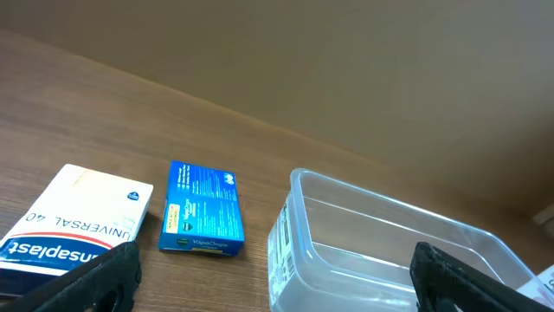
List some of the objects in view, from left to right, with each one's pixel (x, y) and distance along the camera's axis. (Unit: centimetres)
1. blue box: [202, 213], 29.0 cm
2. clear plastic container: [334, 244], 37.0 cm

